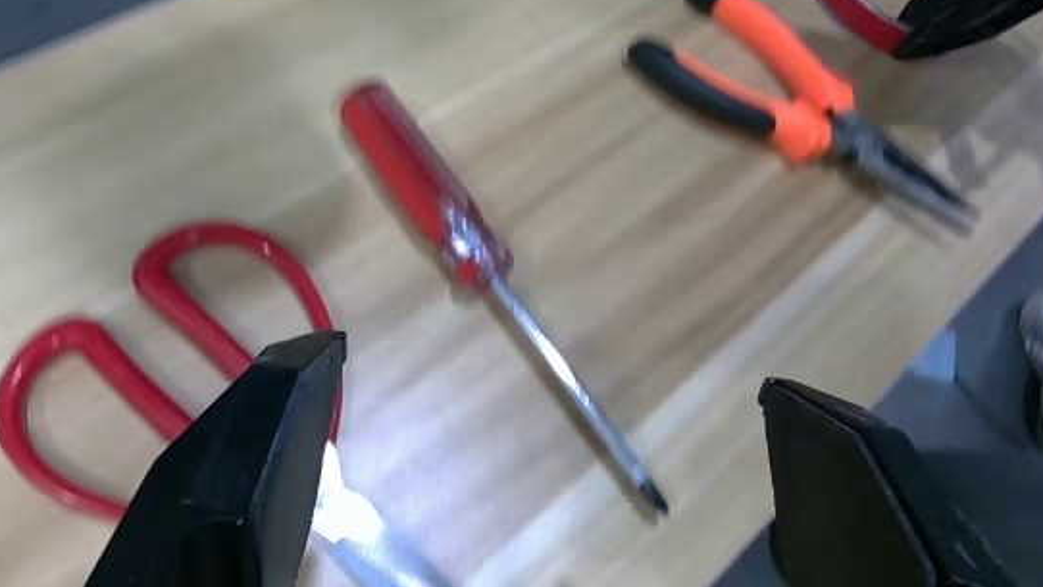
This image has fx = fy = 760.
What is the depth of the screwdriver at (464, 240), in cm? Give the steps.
True size ≈ 18.1 cm
Endpoints: (352, 91), (667, 510)
Apparent size = √((667 - 352)² + (510 - 91)²) = 524 px
Depth = focal length · true size / apparent size = 760 · 18.1 / 524 = 26.3 cm
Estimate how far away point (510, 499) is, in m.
0.243
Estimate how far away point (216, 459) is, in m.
0.085
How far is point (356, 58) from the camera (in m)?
0.307
